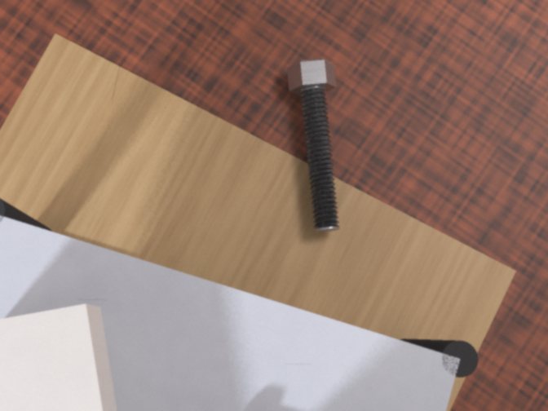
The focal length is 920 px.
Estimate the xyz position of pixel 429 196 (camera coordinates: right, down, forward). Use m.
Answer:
(0.120, -0.007, 0.709)

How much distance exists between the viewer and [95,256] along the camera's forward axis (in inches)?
20.83

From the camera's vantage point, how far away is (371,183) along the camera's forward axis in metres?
0.708

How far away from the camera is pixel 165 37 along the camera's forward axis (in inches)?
28.15

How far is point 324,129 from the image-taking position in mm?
690

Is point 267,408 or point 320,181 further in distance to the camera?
point 320,181

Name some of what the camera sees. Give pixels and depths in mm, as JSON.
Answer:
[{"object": "bolt", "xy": [316, 132], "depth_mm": 686}]

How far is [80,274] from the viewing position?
1.730ft

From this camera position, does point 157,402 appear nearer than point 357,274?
Yes

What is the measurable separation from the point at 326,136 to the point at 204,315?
0.212 m

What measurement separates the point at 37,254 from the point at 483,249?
1.139ft

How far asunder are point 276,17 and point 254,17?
0.017 m

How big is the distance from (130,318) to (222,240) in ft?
0.587

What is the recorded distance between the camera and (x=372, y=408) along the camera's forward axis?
1.726 feet

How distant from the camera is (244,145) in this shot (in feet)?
2.315

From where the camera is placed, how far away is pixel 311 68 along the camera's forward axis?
685 mm

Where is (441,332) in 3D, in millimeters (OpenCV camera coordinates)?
(126, 96, 694)
